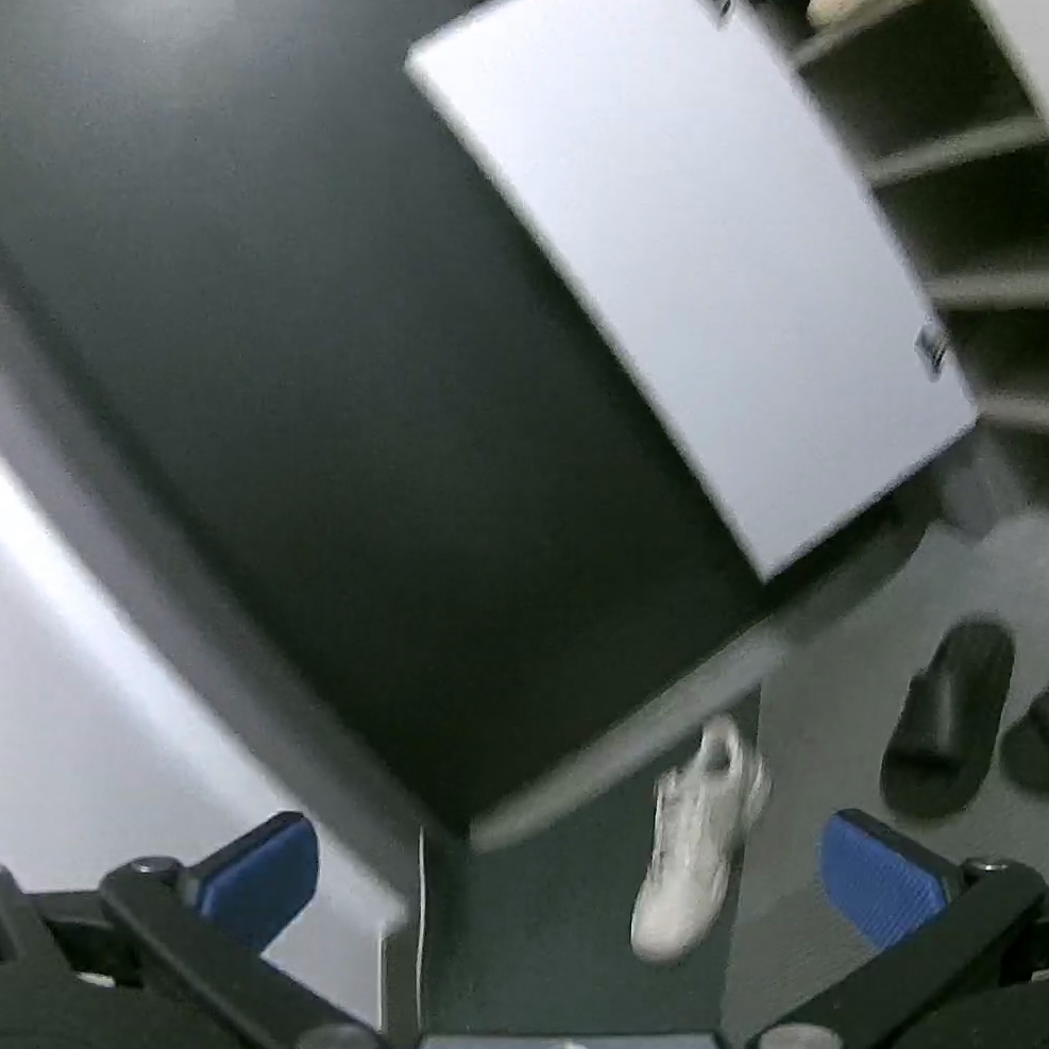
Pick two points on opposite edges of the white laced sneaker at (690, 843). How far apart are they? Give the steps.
Physical size: about 28.3 cm
Edge pixels: (642, 958), (738, 730)
Size in the image = sqrt((738 - 642)^2 + (958 - 730)^2) = 247 px
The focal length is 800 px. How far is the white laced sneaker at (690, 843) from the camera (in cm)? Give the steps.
Depth = focal length * physical size / size in the image = 800 * 28.3 / 247 = 91.7 cm
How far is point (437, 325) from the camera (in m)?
1.013
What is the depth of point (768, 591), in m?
1.218
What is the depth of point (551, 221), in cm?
81.2
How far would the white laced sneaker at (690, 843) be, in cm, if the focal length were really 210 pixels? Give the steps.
Depth = focal length * physical size / size in the image = 210 * 28.3 / 247 = 24.1 cm
